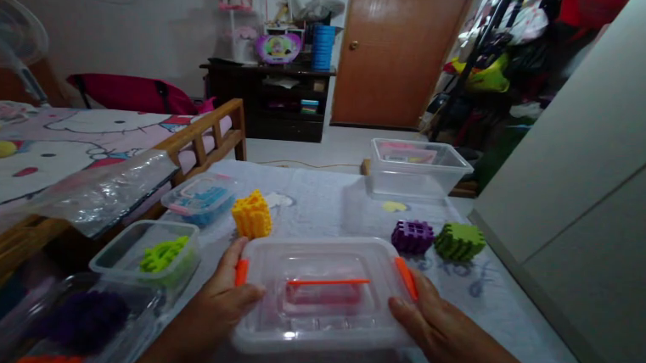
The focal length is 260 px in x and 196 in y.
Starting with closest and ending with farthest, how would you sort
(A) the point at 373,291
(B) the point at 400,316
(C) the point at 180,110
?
(B) the point at 400,316 < (A) the point at 373,291 < (C) the point at 180,110

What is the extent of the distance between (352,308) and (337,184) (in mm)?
415

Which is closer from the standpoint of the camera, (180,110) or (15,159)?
(15,159)

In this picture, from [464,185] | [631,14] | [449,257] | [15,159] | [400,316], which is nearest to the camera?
[400,316]

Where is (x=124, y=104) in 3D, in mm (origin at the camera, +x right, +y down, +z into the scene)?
(-948, -486, 1155)

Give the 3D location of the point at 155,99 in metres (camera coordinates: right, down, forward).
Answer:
(-0.782, -0.508, 1.141)

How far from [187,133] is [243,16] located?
166.7 cm

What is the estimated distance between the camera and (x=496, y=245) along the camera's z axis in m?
1.224

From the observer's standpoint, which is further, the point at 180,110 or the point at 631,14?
the point at 180,110

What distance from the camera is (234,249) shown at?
32.0 cm

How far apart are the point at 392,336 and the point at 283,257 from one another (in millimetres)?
147

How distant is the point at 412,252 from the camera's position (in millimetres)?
482

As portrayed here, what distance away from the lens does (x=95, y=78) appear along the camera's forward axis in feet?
3.545

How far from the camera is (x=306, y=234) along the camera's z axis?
1.641 ft

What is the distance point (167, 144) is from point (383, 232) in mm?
566

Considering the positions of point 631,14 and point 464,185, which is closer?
point 631,14

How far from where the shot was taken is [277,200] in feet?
1.897

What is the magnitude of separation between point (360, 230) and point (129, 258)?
0.394 m

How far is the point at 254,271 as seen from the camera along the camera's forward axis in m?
0.308

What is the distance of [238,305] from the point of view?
250 mm

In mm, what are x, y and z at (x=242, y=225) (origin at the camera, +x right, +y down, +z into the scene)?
(-135, 94, 438)

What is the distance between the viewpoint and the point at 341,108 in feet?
8.691

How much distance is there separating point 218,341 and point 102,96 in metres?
1.497
